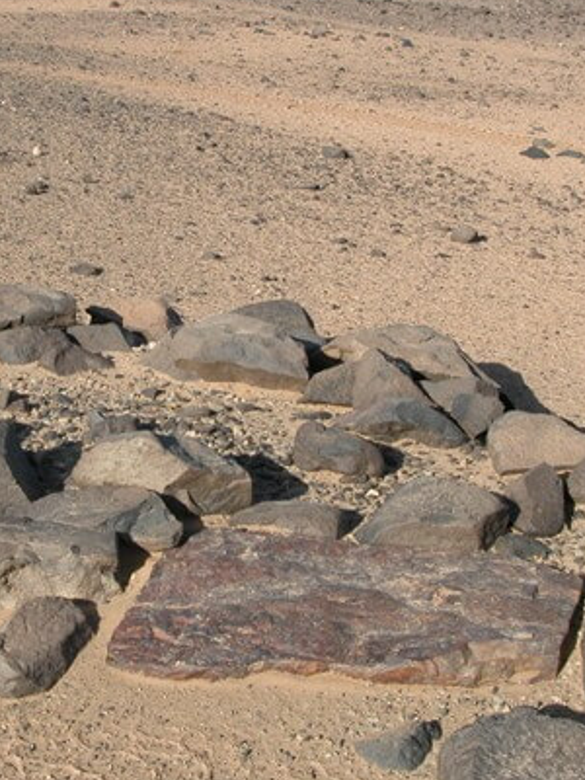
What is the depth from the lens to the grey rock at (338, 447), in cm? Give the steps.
Opposite edges: (291, 446), (387, 464)
Actual size across the view ≈ 34.9 cm
Size in pixels = √((387 - 291)² + (464 - 446)²) = 98 px
Focal length ≈ 1540 px
Depth = focal length × actual size / size in pixels = 1540 × 34.9 / 98 = 548.4 cm
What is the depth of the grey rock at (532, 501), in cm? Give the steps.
Opposite edges: (539, 464), (539, 538)
Actual size across the view ≈ 24.4 cm
Size in pixels = 538 - 464 = 74 px
Depth = focal length × actual size / size in pixels = 1540 × 24.4 / 74 = 507.8 cm
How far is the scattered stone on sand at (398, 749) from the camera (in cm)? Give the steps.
Opposite edges: (359, 756), (442, 727)
Actual size across the view ≈ 22.6 cm
Size in pixels = √((442 - 359)² + (756 - 727)²) = 88 px
Depth = focal length × actual size / size in pixels = 1540 × 22.6 / 88 = 395.5 cm
